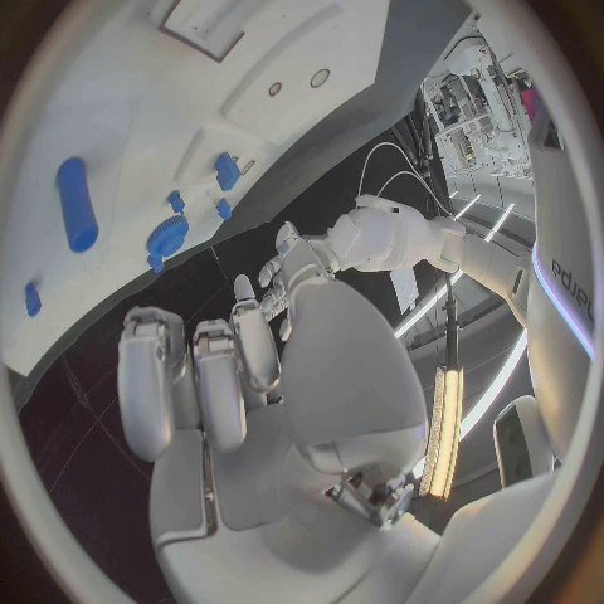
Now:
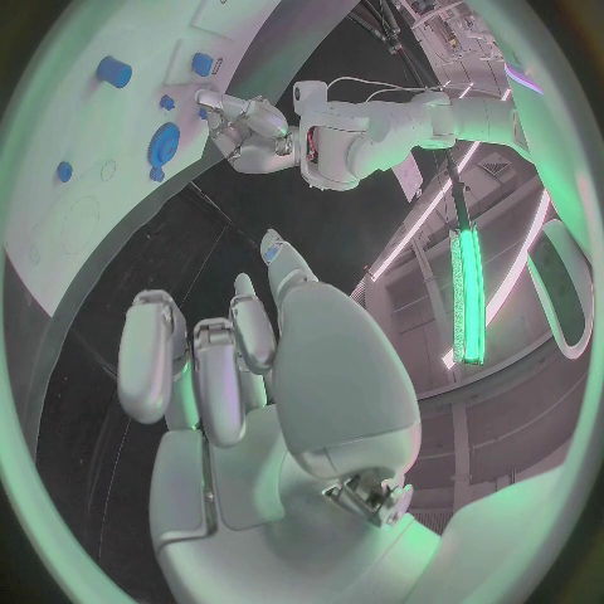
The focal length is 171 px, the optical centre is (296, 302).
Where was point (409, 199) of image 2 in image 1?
[402, 311]
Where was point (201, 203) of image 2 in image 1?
[204, 254]
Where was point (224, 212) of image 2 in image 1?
[224, 271]
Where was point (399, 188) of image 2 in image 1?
[395, 299]
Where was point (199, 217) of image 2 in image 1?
[198, 267]
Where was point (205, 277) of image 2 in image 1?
[190, 332]
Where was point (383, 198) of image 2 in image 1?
[378, 306]
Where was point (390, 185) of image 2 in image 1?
[387, 295]
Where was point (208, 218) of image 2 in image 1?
[207, 272]
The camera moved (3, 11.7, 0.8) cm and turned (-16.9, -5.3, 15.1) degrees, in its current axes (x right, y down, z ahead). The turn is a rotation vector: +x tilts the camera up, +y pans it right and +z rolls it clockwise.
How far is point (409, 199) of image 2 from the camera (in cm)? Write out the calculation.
Same point in image 1: (402, 311)
Lens distortion: too large to triangulate
Depth by eye ≈ 102.0 cm
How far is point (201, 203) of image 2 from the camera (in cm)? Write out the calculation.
Same point in image 1: (204, 254)
Lens distortion: too large to triangulate
Depth by eye ≈ 79.5 cm
